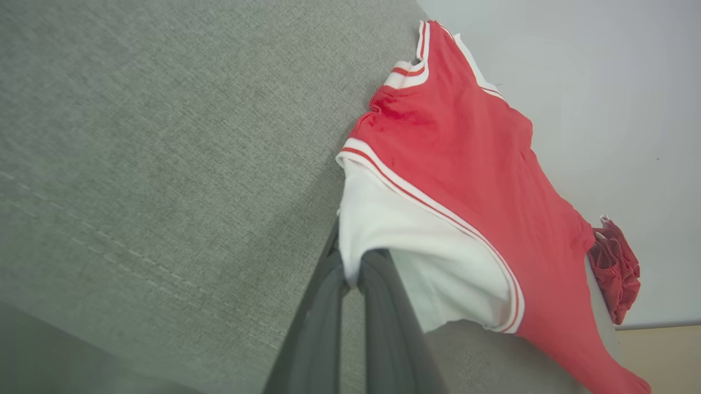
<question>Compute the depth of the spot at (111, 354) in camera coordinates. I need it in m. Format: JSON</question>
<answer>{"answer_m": 0.095}</answer>
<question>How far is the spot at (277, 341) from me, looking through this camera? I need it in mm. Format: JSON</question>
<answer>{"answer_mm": 131}</answer>
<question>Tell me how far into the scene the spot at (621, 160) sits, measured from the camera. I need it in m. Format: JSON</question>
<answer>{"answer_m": 0.642}</answer>
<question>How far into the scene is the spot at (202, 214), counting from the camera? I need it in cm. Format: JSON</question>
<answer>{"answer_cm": 12.0}</answer>
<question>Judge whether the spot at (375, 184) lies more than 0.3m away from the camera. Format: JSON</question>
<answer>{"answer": false}</answer>
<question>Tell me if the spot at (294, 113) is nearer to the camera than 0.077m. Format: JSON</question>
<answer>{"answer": false}</answer>
